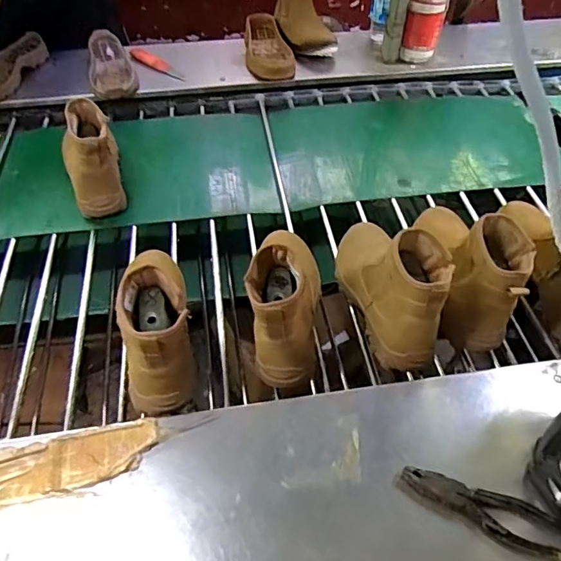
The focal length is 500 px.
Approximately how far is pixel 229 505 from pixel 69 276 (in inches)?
34.92

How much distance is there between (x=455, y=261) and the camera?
741 millimetres

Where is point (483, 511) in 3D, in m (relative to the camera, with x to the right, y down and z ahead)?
(0.229, 0.260, 0.565)

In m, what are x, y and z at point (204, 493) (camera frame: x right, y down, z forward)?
(-0.087, 0.247, 0.580)

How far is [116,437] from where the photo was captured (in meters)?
0.620

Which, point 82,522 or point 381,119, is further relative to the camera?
point 381,119

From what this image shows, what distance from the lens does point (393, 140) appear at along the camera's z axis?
3.895 ft

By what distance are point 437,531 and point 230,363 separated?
0.715 meters

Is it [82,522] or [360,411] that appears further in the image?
[360,411]

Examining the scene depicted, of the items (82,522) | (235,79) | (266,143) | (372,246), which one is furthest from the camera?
(235,79)

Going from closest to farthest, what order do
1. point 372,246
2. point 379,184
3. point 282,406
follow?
point 282,406 < point 372,246 < point 379,184

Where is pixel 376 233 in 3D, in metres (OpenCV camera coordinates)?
(0.155, -0.075, 0.810)

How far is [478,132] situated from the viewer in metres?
1.205

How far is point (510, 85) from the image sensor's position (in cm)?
134.9

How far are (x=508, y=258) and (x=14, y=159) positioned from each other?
1.030m

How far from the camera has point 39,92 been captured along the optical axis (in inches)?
50.88

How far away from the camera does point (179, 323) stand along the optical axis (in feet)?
1.967

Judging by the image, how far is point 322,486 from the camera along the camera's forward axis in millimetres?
589

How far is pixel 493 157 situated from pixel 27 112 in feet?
3.663

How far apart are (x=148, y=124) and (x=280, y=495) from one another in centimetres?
91.2

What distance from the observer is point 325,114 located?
125.9cm

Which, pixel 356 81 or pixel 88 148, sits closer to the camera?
pixel 88 148

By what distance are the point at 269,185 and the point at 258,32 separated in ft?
1.988
